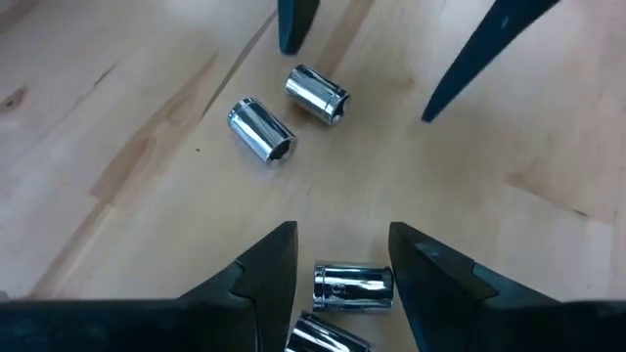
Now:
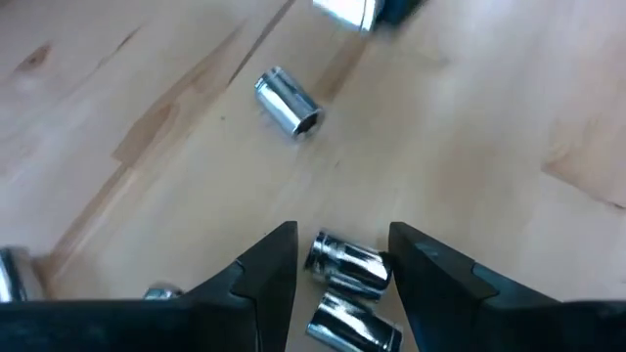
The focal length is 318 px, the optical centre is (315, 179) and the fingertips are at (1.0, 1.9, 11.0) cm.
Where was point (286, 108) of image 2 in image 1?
[259, 136]
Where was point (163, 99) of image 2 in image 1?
[140, 133]
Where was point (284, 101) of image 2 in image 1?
[257, 129]
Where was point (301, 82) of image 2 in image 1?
[272, 110]
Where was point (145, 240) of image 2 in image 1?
[125, 273]
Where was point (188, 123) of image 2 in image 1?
[164, 156]
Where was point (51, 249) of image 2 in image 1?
[30, 289]
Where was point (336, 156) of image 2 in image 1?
[310, 181]
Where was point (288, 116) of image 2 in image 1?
[261, 144]
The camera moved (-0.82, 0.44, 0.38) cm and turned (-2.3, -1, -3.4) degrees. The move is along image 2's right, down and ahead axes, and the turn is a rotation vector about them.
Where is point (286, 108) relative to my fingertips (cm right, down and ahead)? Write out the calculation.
Match in image 1: (259, 136)
Lens distortion: small
Without the rotation = (259, 136) rotated by (2.3, 1, 3.4) degrees = (267, 120)
Disparity in x = 267 − 286 = -19 px
Pixels from centre = 267 − 315 = -48 px
Depth = (focal length × move right − pixels from centre × move ahead) ÷ disparity = (318 × (-0.82) − (-48) × 0.38) ÷ (-19) = (-260.76 − (-18.24)) ÷ (-19) = -242.52 ÷ (-19) = 12.8 cm
Right of the camera = (x − centre x) × depth ÷ focal length = (286 − 315) × 12.8 ÷ 318 = -1.2 cm
Down from the camera = (y − centre y) × depth ÷ focal length = (108 − 179) × 12.8 ÷ 318 = -2.9 cm
From the fingertips = (right, down, depth) − fingertips = (-1.2, -2.9, 12.8) − (1.0, 1.9, 11.0) = (-2.2, -4.8, 1.8) cm
Is that point where the fingertips would close? no
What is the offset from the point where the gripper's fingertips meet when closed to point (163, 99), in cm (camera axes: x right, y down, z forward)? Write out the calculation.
Match in image 1: (140, 133)
Lens distortion: small
Without the rotation = (140, 133) rotated by (2.3, 1, 3.4) degrees = (149, 110)
Disparity in x = 149 − 163 = -14 px
Pixels from centre = 149 − 315 = -166 px
Depth = (focal length × move right − pixels from centre × move ahead) ÷ disparity = (318 × (-0.82) − (-166) × 0.38) ÷ (-14) = (-260.76 − (-63.08)) ÷ (-14) = -197.68 ÷ (-14) = 14.1 cm
Right of the camera = (x − centre x) × depth ÷ focal length = (163 − 315) × 14.1 ÷ 318 = -6.7 cm
Down from the camera = (y − centre y) × depth ÷ focal length = (99 − 179) × 14.1 ÷ 318 = -3.5 cm
From the fingertips = (right, down, depth) − fingertips = (-6.7, -3.5, 14.1) − (1.0, 1.9, 11.0) = (-7.7, -5.4, 3.1) cm
Is that point where the fingertips would close? no
